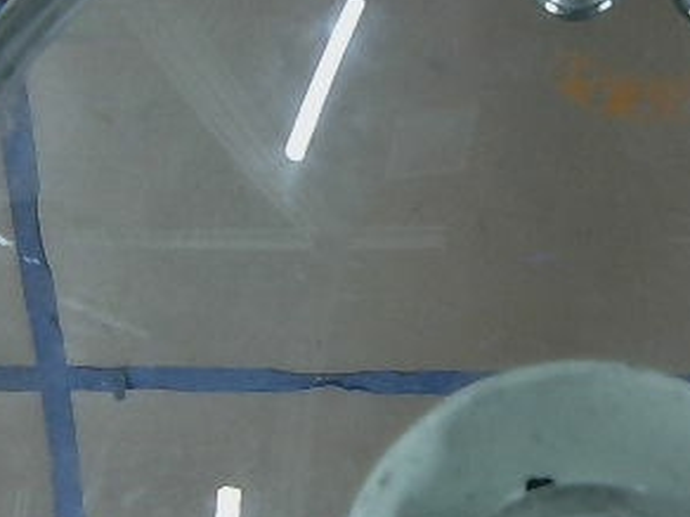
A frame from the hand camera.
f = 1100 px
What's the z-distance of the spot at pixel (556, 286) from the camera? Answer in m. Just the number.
0.360
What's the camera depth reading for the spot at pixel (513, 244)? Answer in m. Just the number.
0.353
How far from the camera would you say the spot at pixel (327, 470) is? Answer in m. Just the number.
0.373
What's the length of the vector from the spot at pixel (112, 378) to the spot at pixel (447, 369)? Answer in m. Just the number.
0.110
